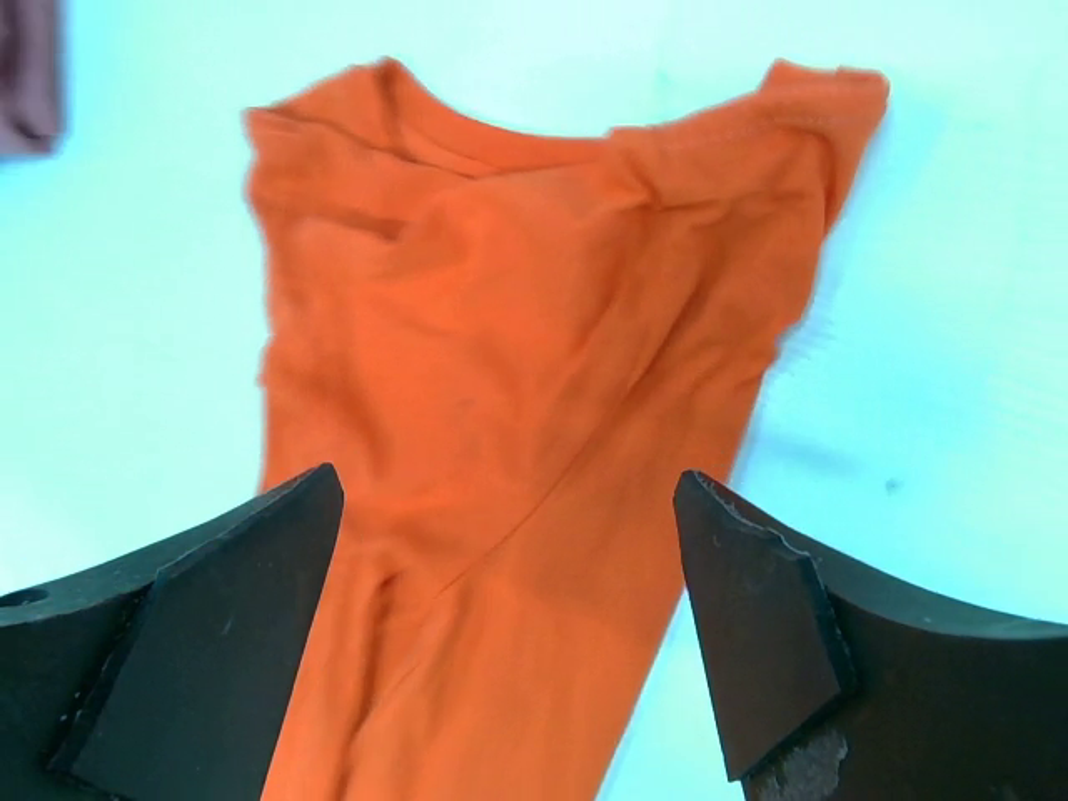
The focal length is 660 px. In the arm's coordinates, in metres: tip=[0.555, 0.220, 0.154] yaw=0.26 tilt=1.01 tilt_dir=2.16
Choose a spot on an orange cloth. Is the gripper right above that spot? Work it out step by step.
Orange cloth: pixel (528, 326)
Going straight down, the gripper lands at: (652, 465)
Gap right in the picture ≈ -0.051 m
Gap up in the picture ≈ 0.055 m
Picture right, in the arm's axes = (cos(yaw), sin(yaw)) = (cos(0.26), sin(0.26)) = (0.966, 0.257)
Picture up, in the arm's axes = (-sin(yaw), cos(yaw)) = (-0.257, 0.966)
Move = gap right × picture right + gap up × picture up = -0.051 × (0.966, 0.257) + 0.055 × (-0.257, 0.966) = (-0.063, 0.040) m
Goal = tip + move = (0.555, 0.220) + (-0.063, 0.040) = (0.492, 0.260) m
Distance to move = √((-0.063)² + 0.040²) = 0.075 m
Lined up (within 0.02 m)? 0.075 ≥ 0.02, so no
